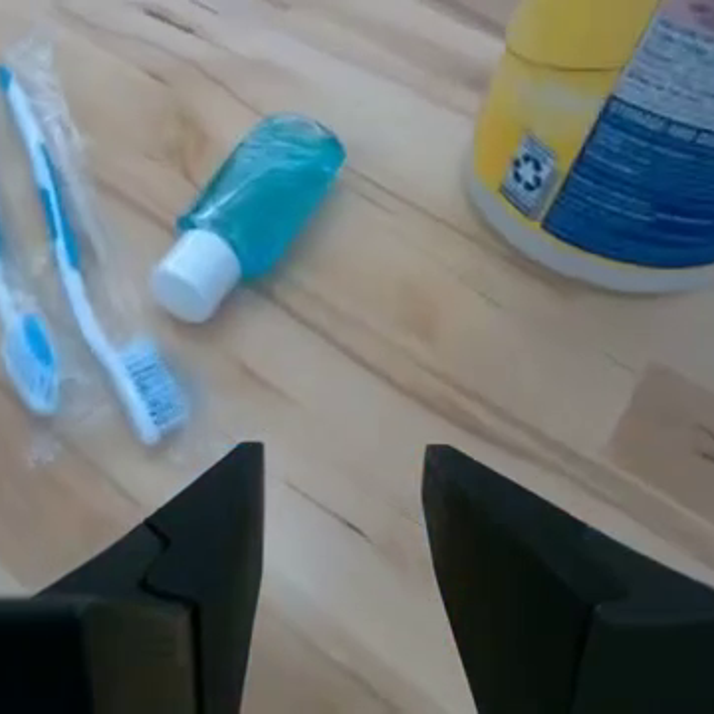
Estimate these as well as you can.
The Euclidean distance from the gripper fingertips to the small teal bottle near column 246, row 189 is 5 in.
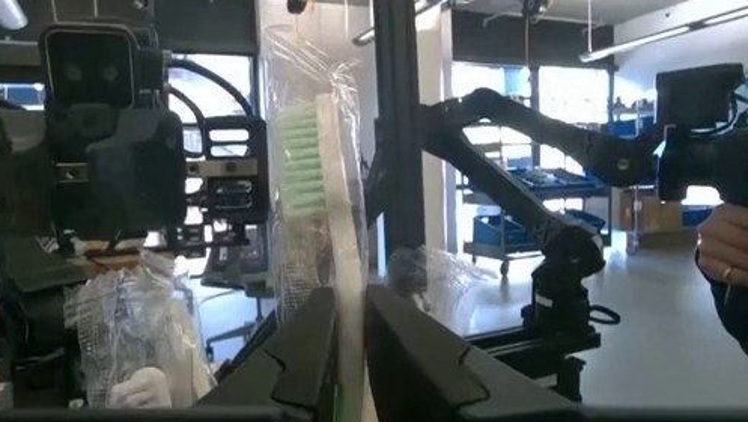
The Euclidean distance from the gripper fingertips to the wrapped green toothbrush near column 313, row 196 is 1 in.
